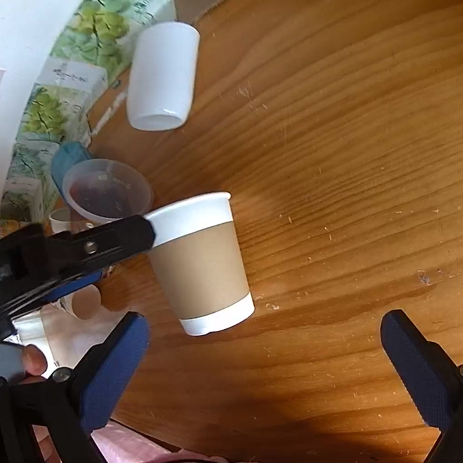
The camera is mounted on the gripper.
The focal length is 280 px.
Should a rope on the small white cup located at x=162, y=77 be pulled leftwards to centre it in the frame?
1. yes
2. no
2

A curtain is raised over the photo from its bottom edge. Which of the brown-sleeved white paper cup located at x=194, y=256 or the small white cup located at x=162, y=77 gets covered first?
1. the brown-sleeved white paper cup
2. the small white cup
1

